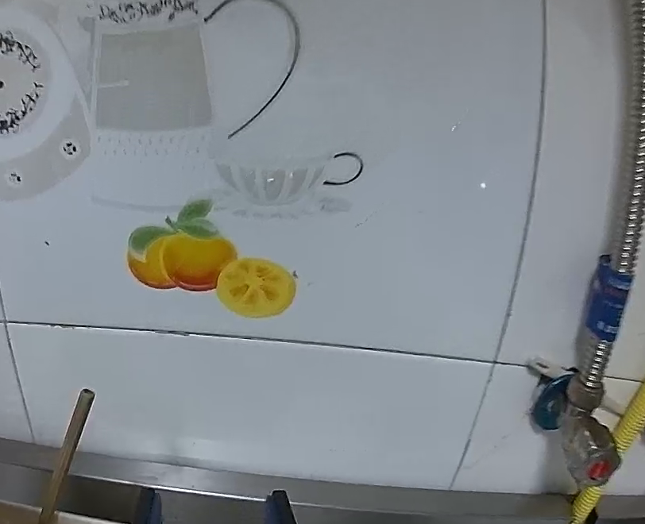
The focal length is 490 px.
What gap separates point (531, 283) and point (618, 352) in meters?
0.09

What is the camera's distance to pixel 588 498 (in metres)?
0.32

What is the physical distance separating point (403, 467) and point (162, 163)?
25.7 centimetres

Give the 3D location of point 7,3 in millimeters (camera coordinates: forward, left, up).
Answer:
(219, 168, 170)

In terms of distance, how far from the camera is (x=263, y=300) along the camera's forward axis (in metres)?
0.28

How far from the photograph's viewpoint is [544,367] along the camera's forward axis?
296 millimetres

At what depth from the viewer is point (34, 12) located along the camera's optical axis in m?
0.22

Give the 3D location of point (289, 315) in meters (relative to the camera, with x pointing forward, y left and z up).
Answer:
(0.289, 0.020, -0.032)

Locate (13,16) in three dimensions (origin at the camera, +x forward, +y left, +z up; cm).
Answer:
(22.3, 16.5, 16.0)

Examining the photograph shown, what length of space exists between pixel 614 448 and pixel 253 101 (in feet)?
0.91

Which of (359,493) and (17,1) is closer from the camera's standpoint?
(17,1)

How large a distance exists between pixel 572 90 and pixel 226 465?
340 millimetres

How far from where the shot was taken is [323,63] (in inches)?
9.61

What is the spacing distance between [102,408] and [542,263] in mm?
309

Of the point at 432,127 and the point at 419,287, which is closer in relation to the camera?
the point at 432,127

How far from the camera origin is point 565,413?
0.28 meters

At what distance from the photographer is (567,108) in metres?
0.25

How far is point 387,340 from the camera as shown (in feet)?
0.96

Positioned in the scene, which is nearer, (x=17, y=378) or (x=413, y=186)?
(x=413, y=186)

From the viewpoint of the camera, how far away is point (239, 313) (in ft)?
0.94

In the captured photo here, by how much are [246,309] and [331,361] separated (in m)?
0.06
